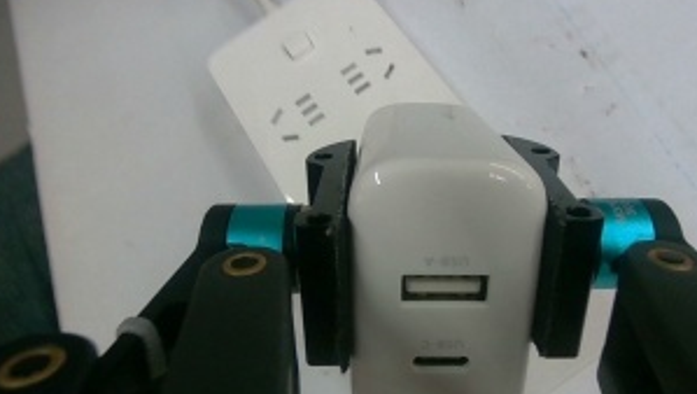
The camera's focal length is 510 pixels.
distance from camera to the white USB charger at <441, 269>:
85 millimeters
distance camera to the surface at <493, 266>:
84 millimeters
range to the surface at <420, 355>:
91 millimeters
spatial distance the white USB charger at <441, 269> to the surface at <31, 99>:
322 millimeters
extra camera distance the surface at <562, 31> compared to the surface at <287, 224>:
151 millimeters
